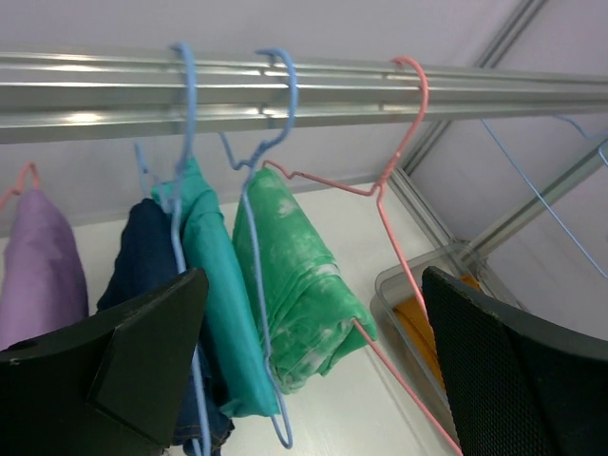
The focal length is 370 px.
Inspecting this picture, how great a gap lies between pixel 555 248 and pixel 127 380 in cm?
83.6

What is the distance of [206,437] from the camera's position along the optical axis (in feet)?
0.701

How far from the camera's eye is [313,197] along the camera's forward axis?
2.897 feet

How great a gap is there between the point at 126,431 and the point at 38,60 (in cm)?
14.4

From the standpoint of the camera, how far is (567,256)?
0.716 metres

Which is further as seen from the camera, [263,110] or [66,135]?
[263,110]

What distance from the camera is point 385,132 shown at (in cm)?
88.4

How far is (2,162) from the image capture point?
0.514m

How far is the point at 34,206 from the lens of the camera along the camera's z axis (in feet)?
1.131

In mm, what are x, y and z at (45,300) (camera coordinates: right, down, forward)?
(-211, 58, 294)

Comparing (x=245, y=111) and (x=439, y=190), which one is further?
(x=439, y=190)

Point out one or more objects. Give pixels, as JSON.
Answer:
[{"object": "pink wire hanger", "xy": [381, 184]}]

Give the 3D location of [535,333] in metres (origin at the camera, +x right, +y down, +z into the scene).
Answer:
(0.050, 0.023, 0.080)

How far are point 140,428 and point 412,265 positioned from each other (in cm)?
69.4

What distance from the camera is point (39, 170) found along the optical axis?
0.550 metres

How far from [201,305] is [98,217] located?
624mm

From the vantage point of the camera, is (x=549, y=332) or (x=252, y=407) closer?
(x=549, y=332)

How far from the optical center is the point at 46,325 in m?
0.284
